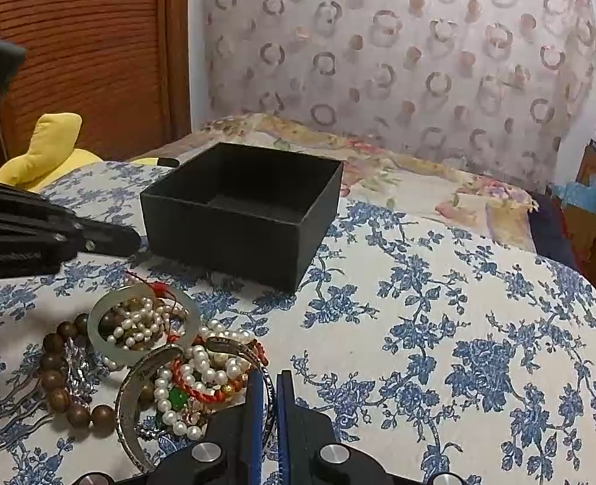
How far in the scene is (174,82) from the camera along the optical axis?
4.505 ft

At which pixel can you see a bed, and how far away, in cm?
(448, 343), 22.6 cm

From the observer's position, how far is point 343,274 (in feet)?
0.921

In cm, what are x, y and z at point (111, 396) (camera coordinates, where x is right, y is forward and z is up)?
(-10.6, 17.2, -8.6)

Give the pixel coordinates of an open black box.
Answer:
(242, 211)

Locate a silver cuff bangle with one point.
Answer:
(134, 407)

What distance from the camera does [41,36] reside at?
2.222 ft

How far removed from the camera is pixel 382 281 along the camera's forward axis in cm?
27.6

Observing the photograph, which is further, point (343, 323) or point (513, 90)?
point (513, 90)

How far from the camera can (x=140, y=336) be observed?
0.643 ft

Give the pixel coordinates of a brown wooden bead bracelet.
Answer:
(67, 384)

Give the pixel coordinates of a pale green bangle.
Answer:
(140, 322)

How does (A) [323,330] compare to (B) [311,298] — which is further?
(B) [311,298]

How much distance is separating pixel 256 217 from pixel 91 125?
3.410 feet

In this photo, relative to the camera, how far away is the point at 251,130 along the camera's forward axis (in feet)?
4.507

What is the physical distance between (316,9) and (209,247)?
203.8 centimetres

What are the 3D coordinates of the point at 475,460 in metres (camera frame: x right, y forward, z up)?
(0.101, 0.154, -0.113)

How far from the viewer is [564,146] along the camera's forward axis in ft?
5.355

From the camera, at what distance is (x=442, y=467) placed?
0.498ft

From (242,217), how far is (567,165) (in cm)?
223.3

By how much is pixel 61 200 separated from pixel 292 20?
1.955 meters
